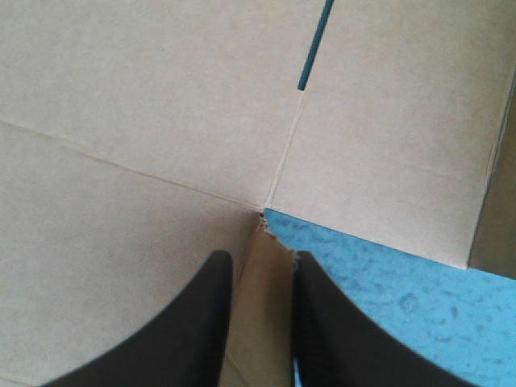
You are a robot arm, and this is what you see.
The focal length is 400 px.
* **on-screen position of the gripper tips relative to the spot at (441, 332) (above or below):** above
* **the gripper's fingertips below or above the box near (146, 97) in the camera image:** below
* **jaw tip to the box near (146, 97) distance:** 10 cm
